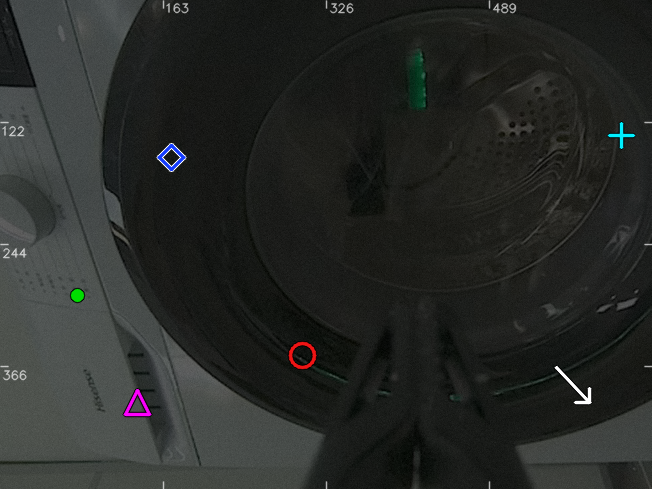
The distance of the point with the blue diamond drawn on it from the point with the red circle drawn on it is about 21.2 centimetres.
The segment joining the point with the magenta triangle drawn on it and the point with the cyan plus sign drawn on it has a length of 48.6 centimetres.
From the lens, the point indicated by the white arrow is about 55.5 centimetres away.
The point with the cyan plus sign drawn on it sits 44.6 centimetres from the camera.
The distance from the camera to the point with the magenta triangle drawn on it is 63.6 centimetres.
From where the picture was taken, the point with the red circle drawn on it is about 57.2 centimetres away.
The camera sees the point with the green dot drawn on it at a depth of 58.8 centimetres.
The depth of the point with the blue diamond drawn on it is 45.0 centimetres.
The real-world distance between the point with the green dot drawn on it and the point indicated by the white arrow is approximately 45.8 centimetres.
